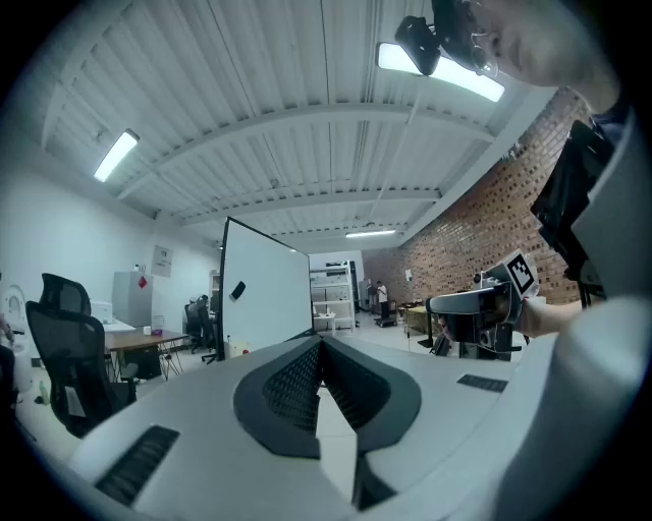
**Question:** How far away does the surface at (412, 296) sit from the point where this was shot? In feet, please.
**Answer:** 12.7 feet

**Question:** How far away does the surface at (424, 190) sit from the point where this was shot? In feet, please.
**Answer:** 8.3 feet

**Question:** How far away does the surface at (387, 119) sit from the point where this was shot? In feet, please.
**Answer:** 3.7 feet

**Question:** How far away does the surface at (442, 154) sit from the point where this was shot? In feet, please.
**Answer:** 5.4 feet

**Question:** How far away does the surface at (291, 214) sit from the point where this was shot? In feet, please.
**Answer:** 10.7 feet

